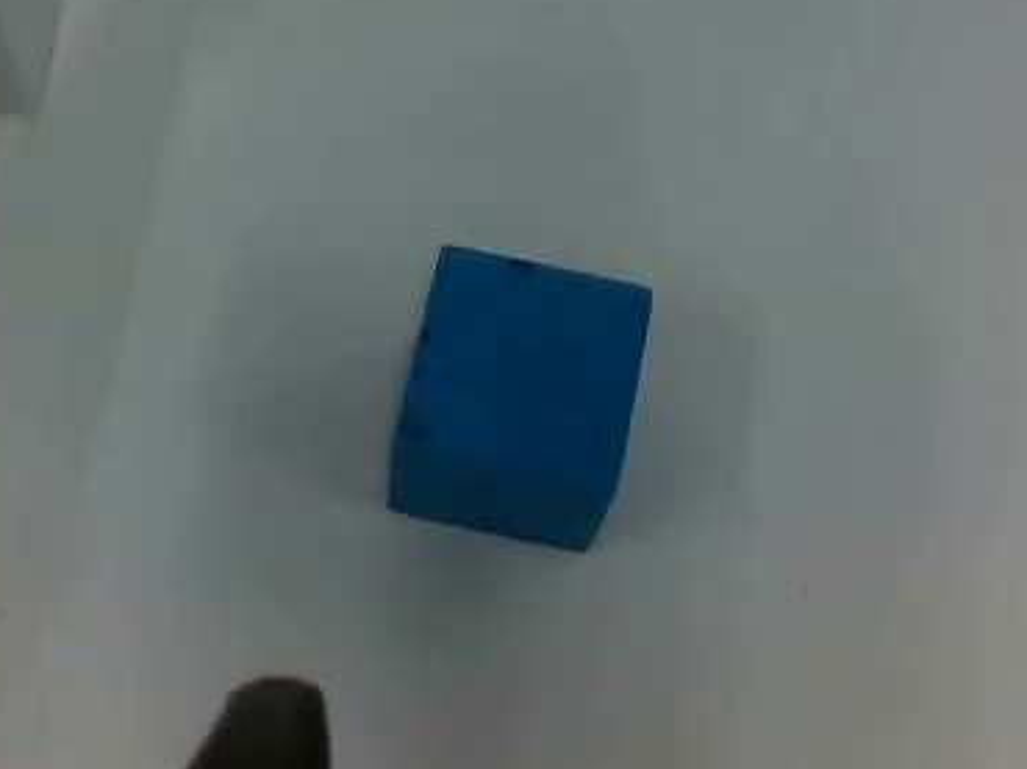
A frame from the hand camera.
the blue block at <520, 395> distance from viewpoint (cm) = 37.1
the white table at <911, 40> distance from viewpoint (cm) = 47.9
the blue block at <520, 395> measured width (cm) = 5.0
